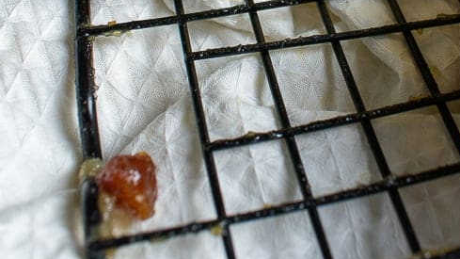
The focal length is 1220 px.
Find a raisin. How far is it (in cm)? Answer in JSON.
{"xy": [131, 184], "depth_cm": 20.8}
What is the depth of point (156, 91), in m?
0.228
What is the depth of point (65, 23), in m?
0.237
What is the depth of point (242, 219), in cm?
20.3
